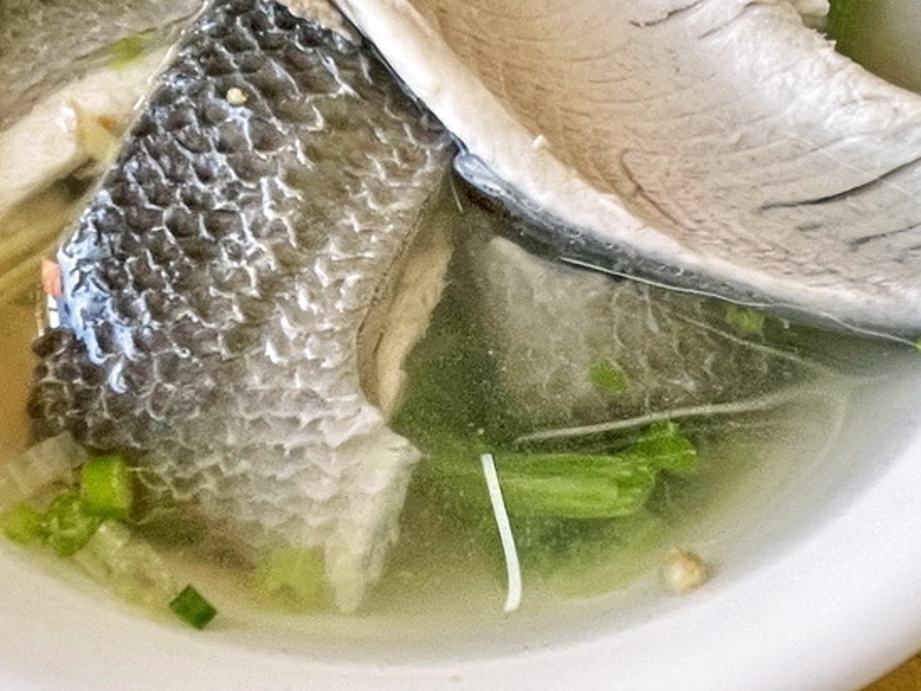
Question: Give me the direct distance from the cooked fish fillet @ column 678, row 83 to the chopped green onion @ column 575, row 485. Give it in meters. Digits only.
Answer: 0.056

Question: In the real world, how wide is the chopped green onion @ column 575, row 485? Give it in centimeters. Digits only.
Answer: 0.8

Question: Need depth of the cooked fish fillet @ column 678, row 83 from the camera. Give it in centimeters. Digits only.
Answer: 21.2

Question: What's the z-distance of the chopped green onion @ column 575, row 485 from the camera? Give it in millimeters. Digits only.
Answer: 194

